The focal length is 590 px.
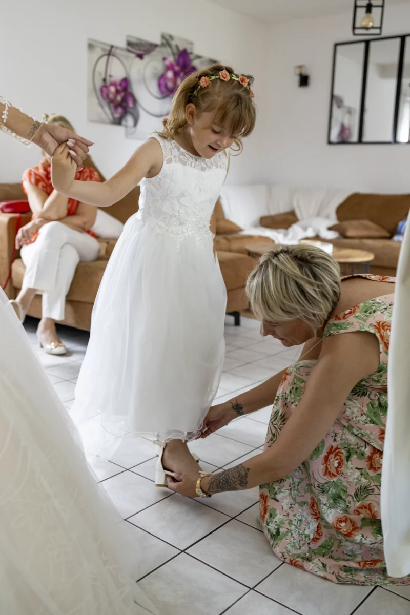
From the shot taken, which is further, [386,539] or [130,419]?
[130,419]

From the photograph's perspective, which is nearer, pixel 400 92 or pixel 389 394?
pixel 389 394

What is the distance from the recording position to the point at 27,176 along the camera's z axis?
11.3ft

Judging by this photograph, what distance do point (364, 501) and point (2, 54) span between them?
151 inches

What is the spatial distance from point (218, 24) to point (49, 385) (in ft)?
17.6

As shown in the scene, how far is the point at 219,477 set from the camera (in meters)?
1.58

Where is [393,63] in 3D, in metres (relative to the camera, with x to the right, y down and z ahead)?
(1.82, -2.35, 5.71)

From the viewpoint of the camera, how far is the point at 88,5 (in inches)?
179

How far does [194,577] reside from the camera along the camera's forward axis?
4.79 feet

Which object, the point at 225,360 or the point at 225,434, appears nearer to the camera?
the point at 225,434

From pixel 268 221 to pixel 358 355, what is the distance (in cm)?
469

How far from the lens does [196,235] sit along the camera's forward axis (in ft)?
6.53

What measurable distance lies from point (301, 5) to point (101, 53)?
225 centimetres

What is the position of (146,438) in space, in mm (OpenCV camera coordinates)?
(-226, 507, 2285)

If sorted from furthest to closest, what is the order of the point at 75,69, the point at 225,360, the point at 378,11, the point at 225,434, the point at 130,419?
the point at 378,11
the point at 75,69
the point at 225,360
the point at 225,434
the point at 130,419

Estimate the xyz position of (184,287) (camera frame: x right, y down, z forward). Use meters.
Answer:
(-0.07, -0.06, 1.90)

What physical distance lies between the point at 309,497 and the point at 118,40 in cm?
433

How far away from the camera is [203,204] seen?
2.01 metres

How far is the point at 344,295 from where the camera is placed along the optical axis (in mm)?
1488

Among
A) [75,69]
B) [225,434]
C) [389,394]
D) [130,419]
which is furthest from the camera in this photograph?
[75,69]

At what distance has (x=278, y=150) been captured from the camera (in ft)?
21.9

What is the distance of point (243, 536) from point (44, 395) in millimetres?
768

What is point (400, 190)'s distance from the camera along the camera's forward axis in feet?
19.4
